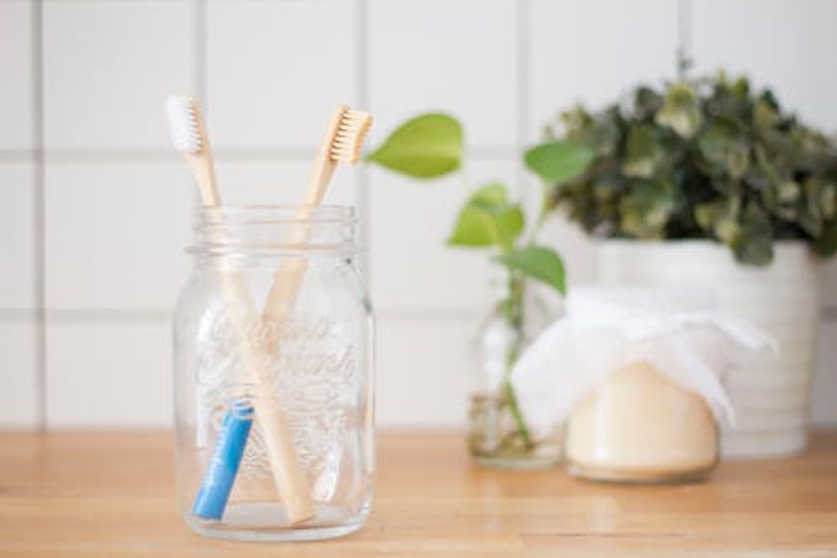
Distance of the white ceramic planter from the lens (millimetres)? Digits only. 886
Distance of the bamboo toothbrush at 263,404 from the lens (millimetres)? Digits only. 697
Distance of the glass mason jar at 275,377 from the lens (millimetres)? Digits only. 706
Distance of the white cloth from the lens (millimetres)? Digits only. 797
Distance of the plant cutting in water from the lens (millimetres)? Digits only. 875
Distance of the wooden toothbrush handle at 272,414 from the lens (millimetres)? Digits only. 694
